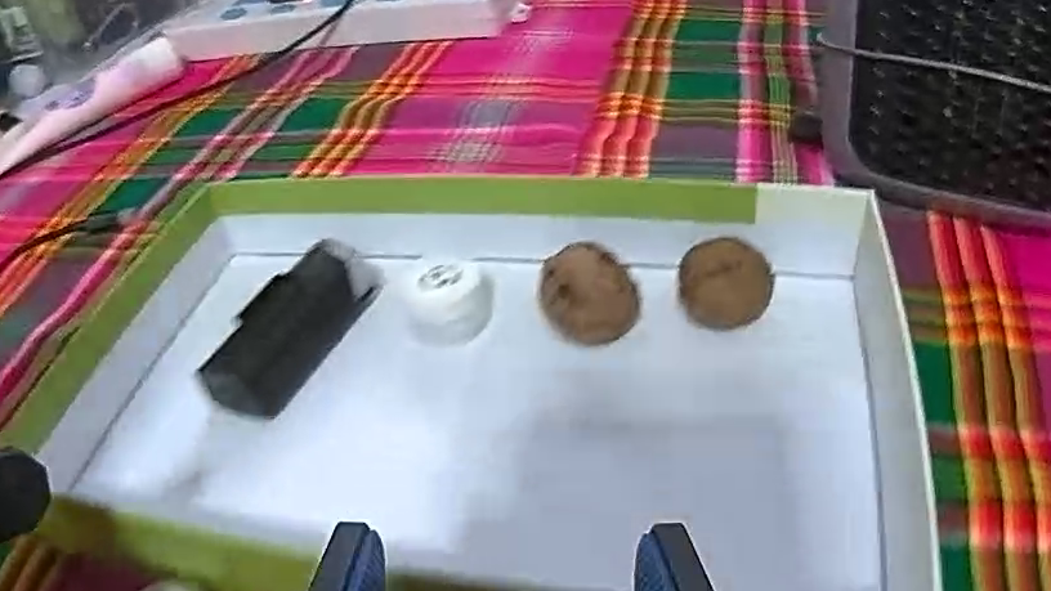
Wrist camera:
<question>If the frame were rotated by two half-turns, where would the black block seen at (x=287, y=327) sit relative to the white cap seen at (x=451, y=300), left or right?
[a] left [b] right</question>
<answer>[a] left</answer>
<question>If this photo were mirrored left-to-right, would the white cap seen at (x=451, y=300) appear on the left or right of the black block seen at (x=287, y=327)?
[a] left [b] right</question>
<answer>[a] left</answer>
